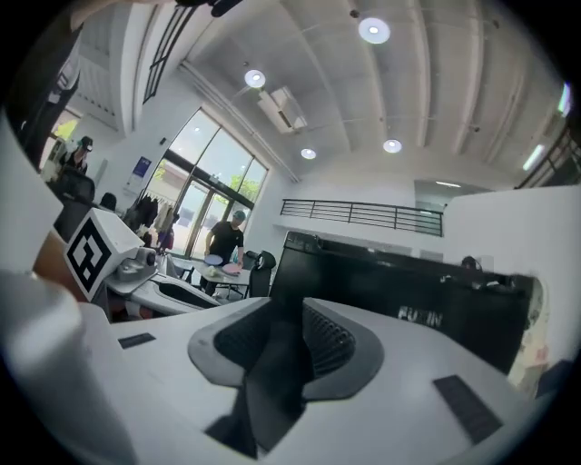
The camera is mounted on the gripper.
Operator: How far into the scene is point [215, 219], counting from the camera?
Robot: 169.5 in
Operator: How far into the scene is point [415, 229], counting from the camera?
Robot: 134.4 in
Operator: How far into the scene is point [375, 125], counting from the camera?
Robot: 140.6 in
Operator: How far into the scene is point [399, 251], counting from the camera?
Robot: 143.1 in
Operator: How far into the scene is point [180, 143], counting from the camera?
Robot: 112.3 in
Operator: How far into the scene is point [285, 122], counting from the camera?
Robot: 135.1 in
